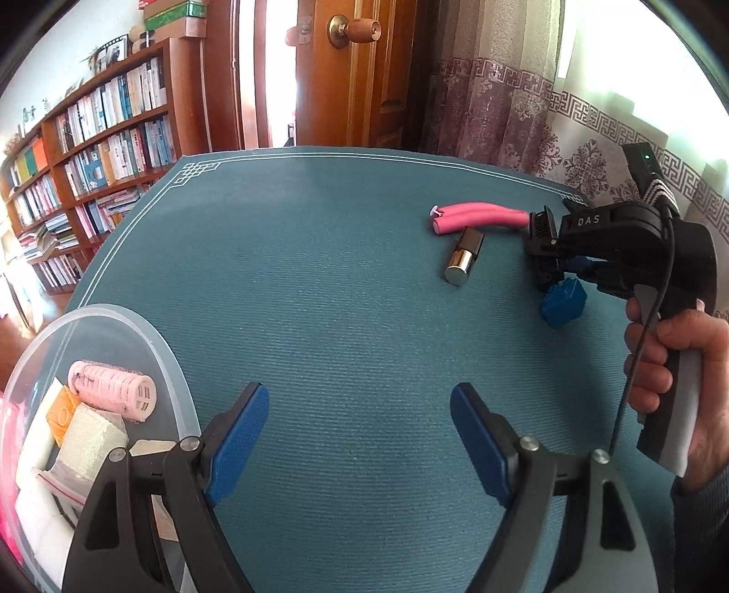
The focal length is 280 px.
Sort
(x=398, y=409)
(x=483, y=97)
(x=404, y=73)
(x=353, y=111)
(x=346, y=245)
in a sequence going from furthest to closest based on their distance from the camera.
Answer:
(x=404, y=73) > (x=353, y=111) > (x=483, y=97) > (x=346, y=245) > (x=398, y=409)

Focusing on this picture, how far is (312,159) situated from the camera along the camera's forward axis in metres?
0.348

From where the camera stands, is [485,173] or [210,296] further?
[485,173]

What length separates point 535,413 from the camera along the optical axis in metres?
0.143

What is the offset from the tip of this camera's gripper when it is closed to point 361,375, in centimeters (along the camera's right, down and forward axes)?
(0.1, 0.1, 2.6)

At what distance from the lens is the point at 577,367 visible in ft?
0.537

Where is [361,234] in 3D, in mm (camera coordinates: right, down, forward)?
(2, -68, 239)

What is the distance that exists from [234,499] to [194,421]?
47 millimetres

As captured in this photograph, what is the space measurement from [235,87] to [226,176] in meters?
0.843

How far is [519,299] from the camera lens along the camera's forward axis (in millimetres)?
203

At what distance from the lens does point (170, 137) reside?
0.702 m

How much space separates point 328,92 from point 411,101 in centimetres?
44.9

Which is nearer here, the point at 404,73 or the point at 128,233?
the point at 128,233

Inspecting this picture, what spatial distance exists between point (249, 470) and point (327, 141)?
526mm

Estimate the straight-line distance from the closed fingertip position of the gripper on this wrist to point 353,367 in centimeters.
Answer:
2.9

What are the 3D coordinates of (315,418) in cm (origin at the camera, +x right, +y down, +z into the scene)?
(-2.3, 5.6, 13.8)

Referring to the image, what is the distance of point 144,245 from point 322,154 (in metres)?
0.270

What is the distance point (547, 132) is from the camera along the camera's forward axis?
13.99 inches

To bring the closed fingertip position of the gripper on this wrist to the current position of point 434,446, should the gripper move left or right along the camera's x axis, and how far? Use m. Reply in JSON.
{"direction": "right", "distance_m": 0.040}

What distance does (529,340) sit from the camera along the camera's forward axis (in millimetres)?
178

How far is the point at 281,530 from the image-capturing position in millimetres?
100

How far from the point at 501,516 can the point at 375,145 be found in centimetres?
74.8

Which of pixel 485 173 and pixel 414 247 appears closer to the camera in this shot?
pixel 414 247

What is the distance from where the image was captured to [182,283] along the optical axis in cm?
19.1

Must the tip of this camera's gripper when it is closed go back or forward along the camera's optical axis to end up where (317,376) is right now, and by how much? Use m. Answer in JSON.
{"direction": "forward", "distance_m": 0.023}

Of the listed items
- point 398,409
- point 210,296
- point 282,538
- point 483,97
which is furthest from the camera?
point 483,97

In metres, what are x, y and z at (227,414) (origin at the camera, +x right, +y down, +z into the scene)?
(-0.046, 0.036, 0.085)
